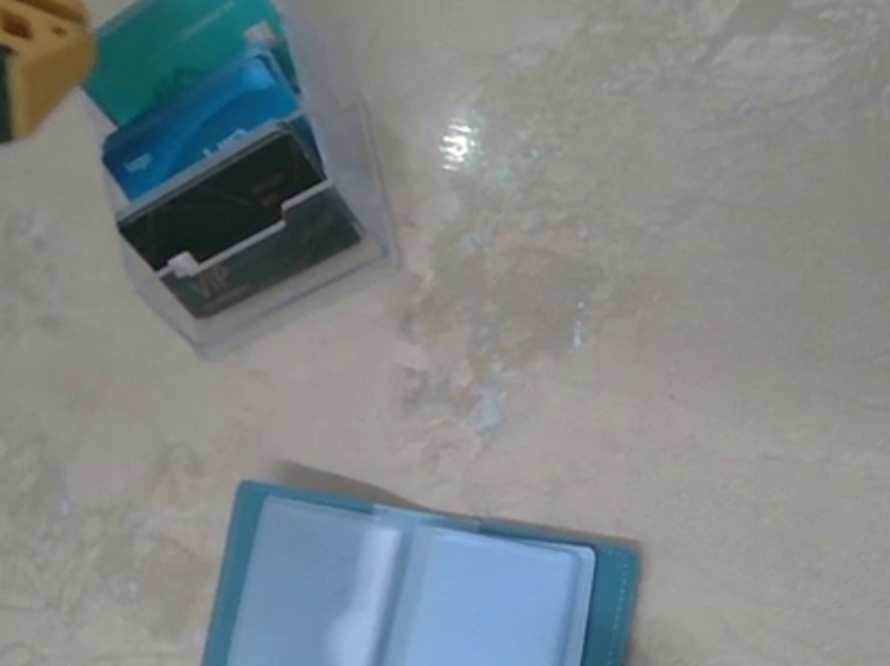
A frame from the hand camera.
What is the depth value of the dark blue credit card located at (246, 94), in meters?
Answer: 0.335 meters.
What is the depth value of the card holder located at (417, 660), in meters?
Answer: 0.295 meters.
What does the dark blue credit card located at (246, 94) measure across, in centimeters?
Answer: 2.9 centimeters.
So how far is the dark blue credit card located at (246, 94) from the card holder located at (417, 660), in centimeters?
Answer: 23.0 centimeters.
